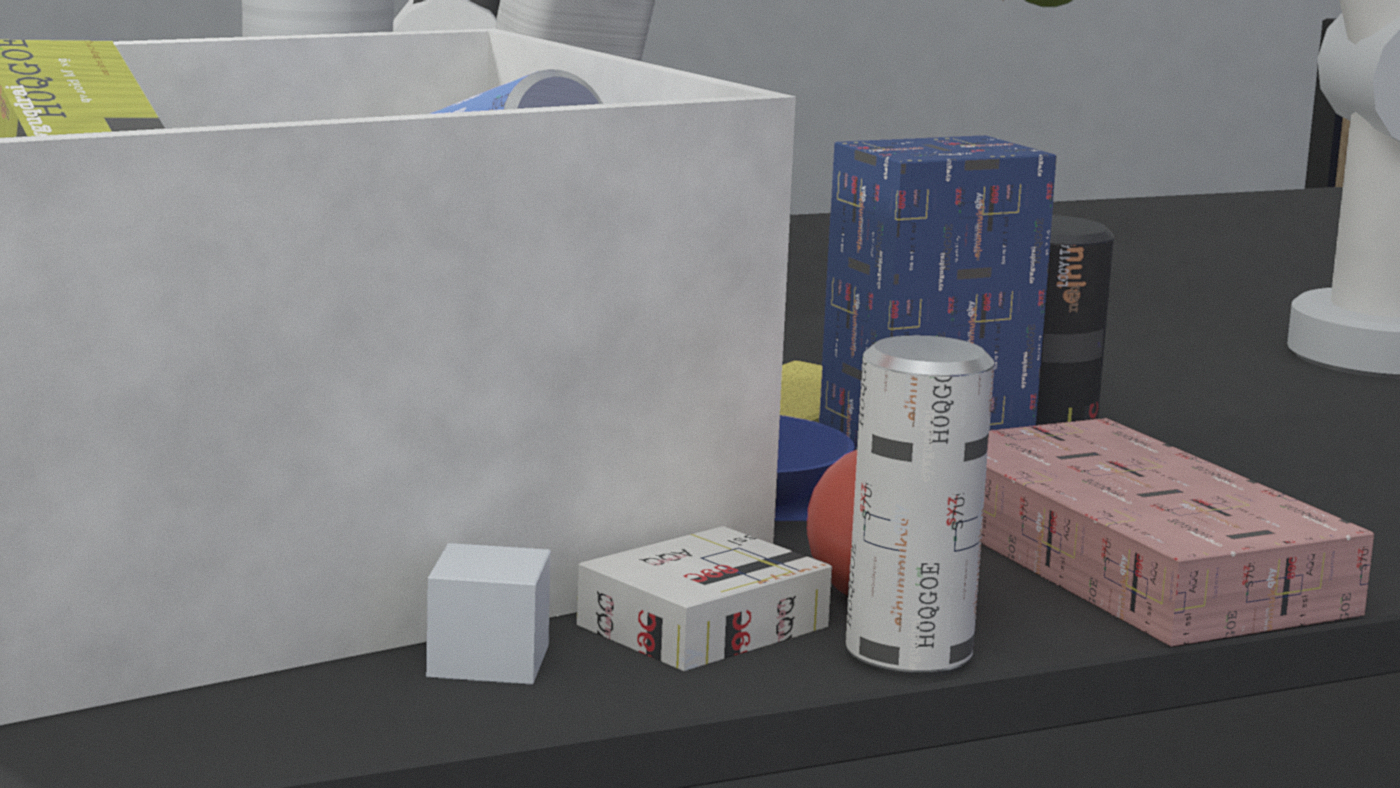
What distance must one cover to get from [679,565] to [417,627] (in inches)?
4.50

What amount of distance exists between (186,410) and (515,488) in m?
0.156

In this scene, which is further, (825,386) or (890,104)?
(890,104)

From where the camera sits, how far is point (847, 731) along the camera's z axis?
972mm

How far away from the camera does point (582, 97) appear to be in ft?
3.484

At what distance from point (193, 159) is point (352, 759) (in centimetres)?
23.0

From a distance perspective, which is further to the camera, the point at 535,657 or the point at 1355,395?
the point at 1355,395

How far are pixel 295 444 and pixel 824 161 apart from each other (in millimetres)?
3781

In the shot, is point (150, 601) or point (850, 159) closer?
point (150, 601)

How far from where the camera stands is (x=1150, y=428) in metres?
1.383

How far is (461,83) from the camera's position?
124.2cm

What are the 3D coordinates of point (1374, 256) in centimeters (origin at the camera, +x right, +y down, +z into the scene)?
(42.8, -8.7, 152.8)

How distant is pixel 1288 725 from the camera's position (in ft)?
8.953

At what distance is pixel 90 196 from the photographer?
0.877 meters

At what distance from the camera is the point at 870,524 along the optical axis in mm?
981

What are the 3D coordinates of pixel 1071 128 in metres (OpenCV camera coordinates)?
(0.696, -0.497, 4.512)

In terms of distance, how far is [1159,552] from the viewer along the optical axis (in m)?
1.037

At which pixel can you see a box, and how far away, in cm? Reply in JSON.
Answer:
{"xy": [1166, 534], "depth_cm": 105.9}
